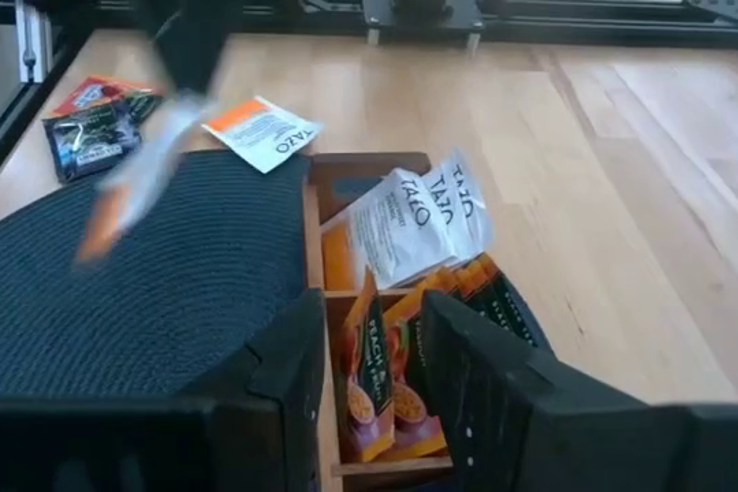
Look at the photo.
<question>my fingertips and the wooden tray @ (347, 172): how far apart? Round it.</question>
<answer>16 centimeters.</answer>
